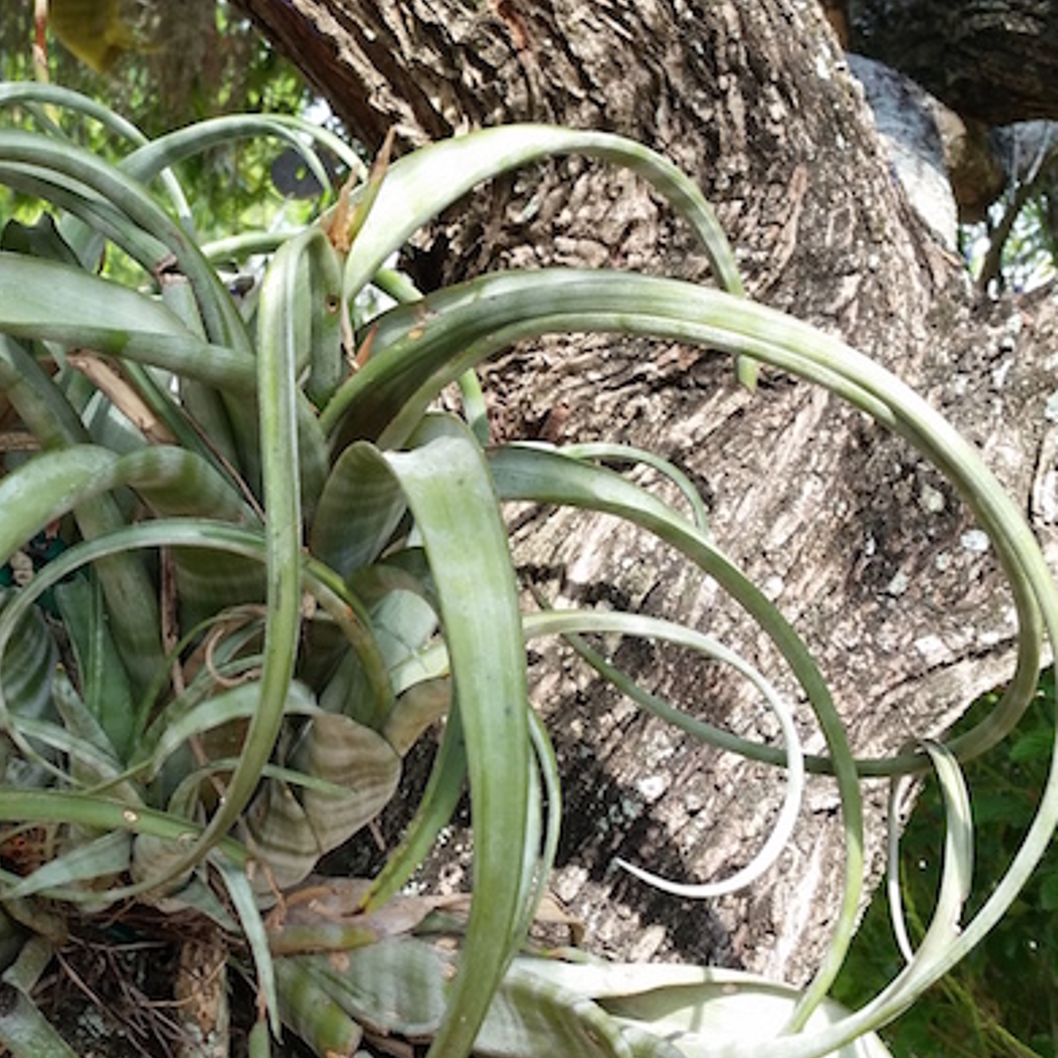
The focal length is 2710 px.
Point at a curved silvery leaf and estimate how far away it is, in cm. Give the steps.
Position in the image: (507, 155)
Endpoints: (374, 196), (691, 182)
Span in pixels = √((691 - 374)² + (196 - 182)²) = 317 px
Physical span ≈ 11.2 cm
Distance = focal length × physical span / span in pixels = 2710 × 11.2 / 317 = 95.7 cm
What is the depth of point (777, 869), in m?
1.215
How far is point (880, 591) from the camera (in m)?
1.275
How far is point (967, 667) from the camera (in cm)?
126.8
